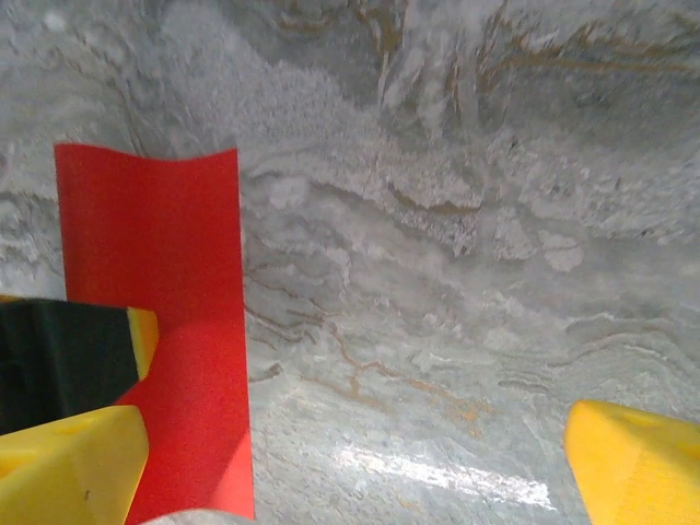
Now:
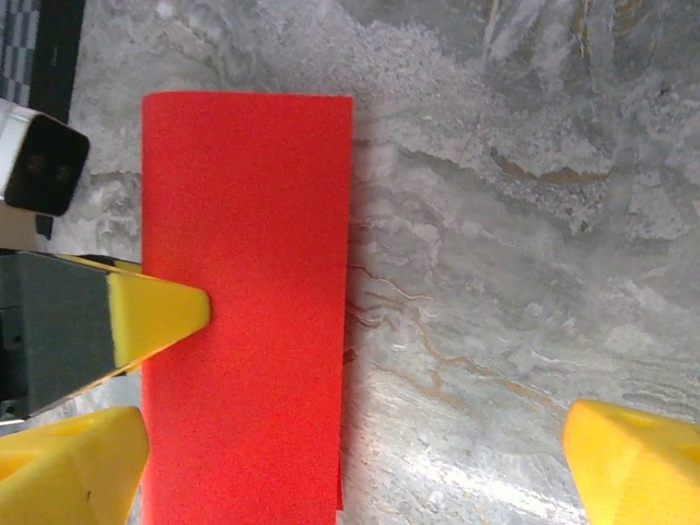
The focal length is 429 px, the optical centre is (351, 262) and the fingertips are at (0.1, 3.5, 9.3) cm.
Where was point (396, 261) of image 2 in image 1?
[313, 282]
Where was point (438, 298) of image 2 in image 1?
[351, 313]
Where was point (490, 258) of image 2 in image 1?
[393, 277]
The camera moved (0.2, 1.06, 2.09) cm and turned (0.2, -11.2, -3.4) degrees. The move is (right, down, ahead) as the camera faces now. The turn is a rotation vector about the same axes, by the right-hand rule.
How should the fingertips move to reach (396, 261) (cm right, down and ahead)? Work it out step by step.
Match in image 1: (313, 282)
Lens distortion: small
Corrected for the turn = (313, 282) rotated by (-0.2, 11.2, 3.4) degrees = (396, 284)
Disparity in y = 284 - 261 = 23 px
Pixels from centre = 284 - 262 = 22 px
Depth = (focal length * move down - pixels from centre * move ahead) / disparity = (429 * 1.06 - 22 * 2.09) / 23 = (454.74 - 45.98) / 23 = 408.76 / 23 = 17.8 cm
Right of the camera = (x - centre x) * depth / focal length = (396 - 351) * 17.8 / 429 = 1.9 cm
Down from the camera = (y - centre y) * depth / focal length = (261 - 262) * 17.8 / 429 = 0.0 cm
From the fingertips = (right, down, depth) - fingertips = (1.9, 0.0, 17.8) - (0.1, 3.5, 9.3) = (1.8, -3.5, 8.5) cm
Between the fingers? no
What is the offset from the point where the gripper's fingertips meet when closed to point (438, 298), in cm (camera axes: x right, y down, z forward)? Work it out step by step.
Match in image 1: (351, 313)
Lens distortion: small
Corrected for the turn = (351, 313) rotated by (-0.2, 11.2, 3.4) degrees = (433, 318)
Disparity in y = 318 - 298 = 20 px
Pixels from centre = 318 - 262 = 56 px
Depth = (focal length * move down - pixels from centre * move ahead) / disparity = (429 * 1.06 - 56 * 2.09) / 20 = (454.74 - 117.04) / 20 = 337.7 / 20 = 16.9 cm
Right of the camera = (x - centre x) * depth / focal length = (438 - 351) * 16.9 / 429 = 3.4 cm
Down from the camera = (y - centre y) * depth / focal length = (298 - 262) * 16.9 / 429 = 1.4 cm
From the fingertips = (right, down, depth) - fingertips = (3.4, 1.4, 16.9) - (0.1, 3.5, 9.3) = (3.3, -2.1, 7.6) cm
Between the fingers? no
